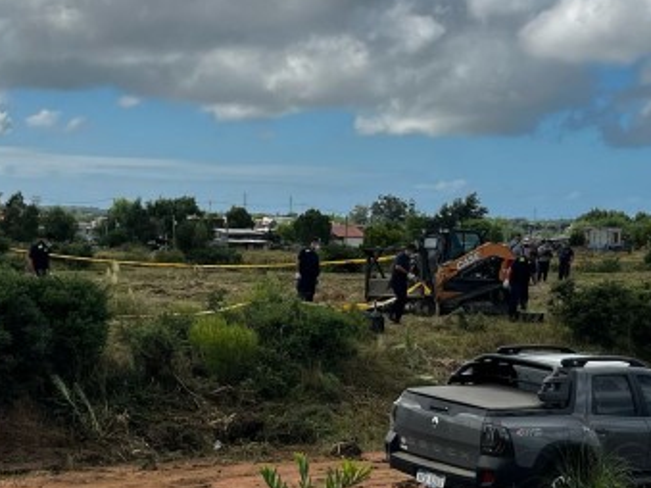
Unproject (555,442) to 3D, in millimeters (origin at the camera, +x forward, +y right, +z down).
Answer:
(11211, 2226, 1921)

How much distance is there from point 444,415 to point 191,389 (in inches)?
302

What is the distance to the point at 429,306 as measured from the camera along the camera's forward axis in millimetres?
27851

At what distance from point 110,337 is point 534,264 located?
23.7 m

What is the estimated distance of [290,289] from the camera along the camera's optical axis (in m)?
34.5

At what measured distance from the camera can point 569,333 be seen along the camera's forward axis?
25.5m

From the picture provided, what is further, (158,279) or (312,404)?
(158,279)

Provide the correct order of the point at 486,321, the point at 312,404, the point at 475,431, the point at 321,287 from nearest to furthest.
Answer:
the point at 475,431 < the point at 312,404 < the point at 486,321 < the point at 321,287

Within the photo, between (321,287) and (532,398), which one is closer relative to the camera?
(532,398)

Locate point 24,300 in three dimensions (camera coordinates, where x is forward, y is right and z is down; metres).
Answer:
(16.58, -4.32, 0.81)

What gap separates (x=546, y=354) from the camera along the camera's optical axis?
503 inches

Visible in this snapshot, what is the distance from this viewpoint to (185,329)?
19.6 metres

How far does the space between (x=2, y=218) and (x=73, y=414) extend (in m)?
60.8

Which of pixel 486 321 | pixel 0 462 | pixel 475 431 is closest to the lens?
pixel 475 431

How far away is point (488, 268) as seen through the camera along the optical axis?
27.9m

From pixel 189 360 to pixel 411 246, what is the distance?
38.7ft

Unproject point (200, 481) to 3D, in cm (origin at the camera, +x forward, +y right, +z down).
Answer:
(1478, -160, 304)

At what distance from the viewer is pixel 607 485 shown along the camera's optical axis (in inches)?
406

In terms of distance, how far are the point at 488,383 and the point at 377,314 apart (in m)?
12.2

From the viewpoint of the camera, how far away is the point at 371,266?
95.5ft

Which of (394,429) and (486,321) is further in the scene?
(486,321)

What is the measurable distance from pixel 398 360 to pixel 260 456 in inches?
219

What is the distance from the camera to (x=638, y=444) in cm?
1198
